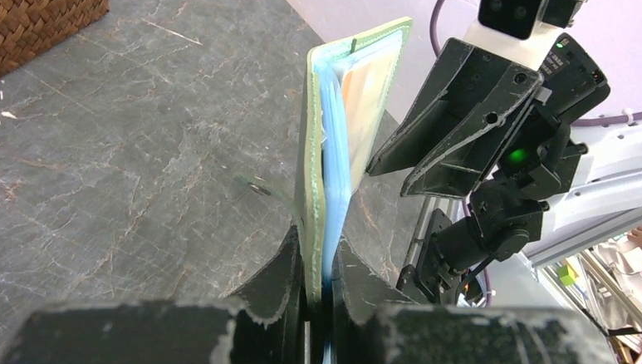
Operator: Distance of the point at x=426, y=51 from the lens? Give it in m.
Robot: 0.697 metres
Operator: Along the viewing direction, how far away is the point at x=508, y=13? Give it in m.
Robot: 0.252 metres
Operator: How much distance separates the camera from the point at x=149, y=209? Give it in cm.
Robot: 26.8 centimetres
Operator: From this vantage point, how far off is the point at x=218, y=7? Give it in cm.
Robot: 52.2 centimetres
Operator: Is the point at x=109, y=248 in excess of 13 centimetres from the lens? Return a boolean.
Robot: true
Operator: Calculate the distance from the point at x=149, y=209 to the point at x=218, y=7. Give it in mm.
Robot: 374 millimetres
